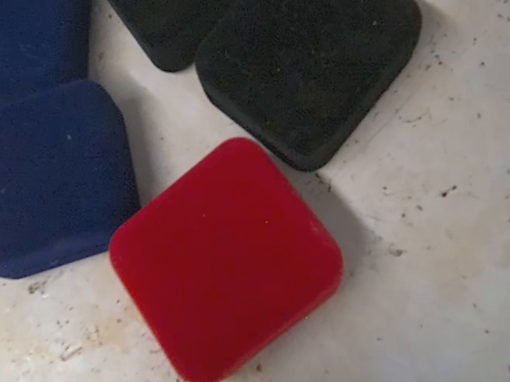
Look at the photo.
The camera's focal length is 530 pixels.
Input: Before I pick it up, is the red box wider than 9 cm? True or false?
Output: False.
